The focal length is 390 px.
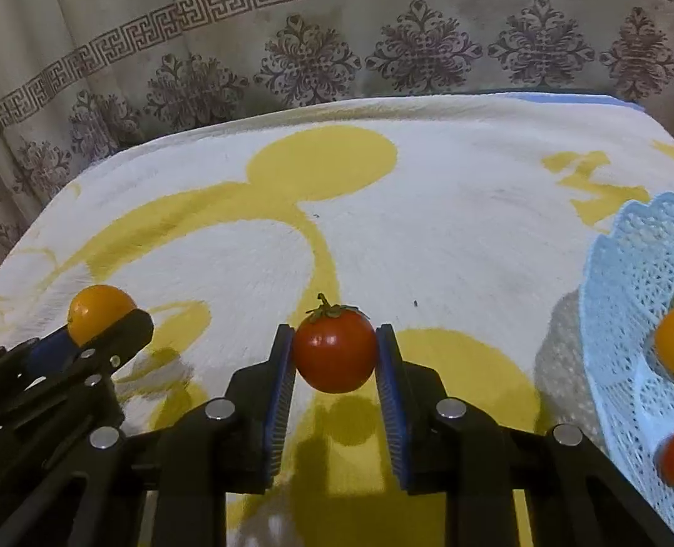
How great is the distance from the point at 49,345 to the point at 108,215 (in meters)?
0.255

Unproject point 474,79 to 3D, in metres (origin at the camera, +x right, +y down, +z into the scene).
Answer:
(0.180, -0.248, 0.430)

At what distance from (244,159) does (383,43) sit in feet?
0.729

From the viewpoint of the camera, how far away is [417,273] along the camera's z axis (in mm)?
246

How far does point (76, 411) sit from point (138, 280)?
0.218 m

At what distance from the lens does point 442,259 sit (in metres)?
0.247

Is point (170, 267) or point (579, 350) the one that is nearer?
point (579, 350)

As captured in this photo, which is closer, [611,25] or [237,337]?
[237,337]

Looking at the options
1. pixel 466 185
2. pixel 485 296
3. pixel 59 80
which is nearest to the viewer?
pixel 485 296

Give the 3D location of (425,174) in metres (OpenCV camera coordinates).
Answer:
(0.075, -0.082, 0.311)

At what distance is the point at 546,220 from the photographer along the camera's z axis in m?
0.241

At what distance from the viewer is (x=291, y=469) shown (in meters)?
0.178

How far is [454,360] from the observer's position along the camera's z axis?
0.656ft

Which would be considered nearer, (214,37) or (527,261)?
(527,261)

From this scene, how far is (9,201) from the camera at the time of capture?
60.1 cm

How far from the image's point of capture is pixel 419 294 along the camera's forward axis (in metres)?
0.235

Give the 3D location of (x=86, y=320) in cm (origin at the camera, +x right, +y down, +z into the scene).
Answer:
(-12.0, 2.5, 15.7)

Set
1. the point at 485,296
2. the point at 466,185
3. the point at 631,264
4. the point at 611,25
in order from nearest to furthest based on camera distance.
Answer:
the point at 631,264
the point at 485,296
the point at 466,185
the point at 611,25

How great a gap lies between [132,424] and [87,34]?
1.744 ft

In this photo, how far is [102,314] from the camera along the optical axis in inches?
6.33

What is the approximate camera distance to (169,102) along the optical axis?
49.5cm

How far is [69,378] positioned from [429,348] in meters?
0.177

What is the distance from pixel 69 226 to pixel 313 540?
1.376ft
